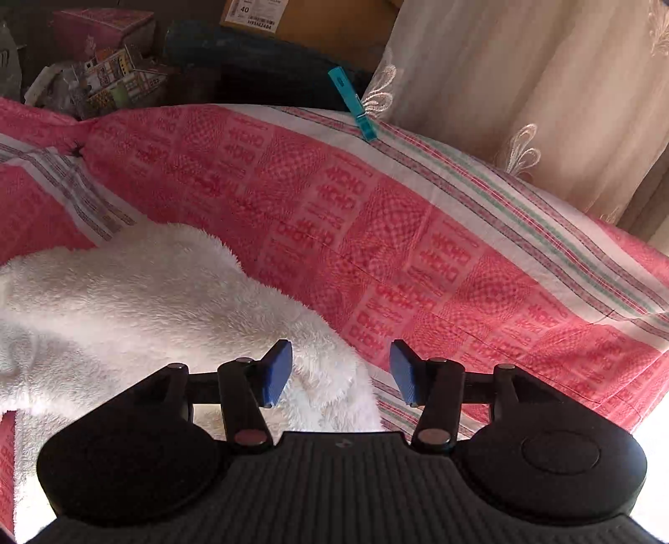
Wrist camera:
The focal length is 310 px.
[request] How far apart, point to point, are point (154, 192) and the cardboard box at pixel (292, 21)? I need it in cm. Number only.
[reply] 28.1
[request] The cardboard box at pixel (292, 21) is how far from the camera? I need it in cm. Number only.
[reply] 29.7
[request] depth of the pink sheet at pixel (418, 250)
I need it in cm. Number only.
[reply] 24.2
